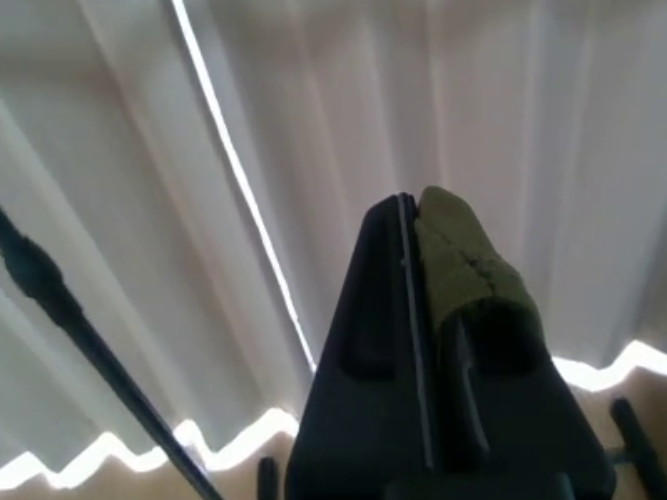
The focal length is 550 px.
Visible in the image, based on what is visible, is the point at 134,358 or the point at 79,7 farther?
the point at 134,358

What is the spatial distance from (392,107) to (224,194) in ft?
0.808

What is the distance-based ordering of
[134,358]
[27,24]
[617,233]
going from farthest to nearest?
[134,358]
[617,233]
[27,24]

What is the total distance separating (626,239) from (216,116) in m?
0.650

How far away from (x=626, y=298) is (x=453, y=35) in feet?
1.938

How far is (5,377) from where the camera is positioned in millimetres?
1020

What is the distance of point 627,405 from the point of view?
1.054 metres

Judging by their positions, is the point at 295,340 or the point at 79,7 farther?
the point at 295,340

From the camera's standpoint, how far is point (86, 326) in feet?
1.679

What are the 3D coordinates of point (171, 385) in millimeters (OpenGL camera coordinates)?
(-289, -238, -992)

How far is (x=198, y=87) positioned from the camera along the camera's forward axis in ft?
1.997

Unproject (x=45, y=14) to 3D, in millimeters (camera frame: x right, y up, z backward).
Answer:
(-302, 249, -580)

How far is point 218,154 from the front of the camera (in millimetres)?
672

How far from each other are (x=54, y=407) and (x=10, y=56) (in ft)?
2.541

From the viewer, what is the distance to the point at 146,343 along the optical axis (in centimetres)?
90.6

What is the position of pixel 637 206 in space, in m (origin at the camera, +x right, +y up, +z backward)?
(0.457, 0.067, -0.783)

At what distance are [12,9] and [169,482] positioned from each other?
0.951 meters

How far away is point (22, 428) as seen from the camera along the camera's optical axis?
1.099 m

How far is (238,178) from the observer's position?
69.9 centimetres

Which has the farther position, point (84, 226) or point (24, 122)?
point (84, 226)

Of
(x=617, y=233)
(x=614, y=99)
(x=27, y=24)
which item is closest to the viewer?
(x=27, y=24)

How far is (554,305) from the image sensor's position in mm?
987

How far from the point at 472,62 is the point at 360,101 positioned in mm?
144
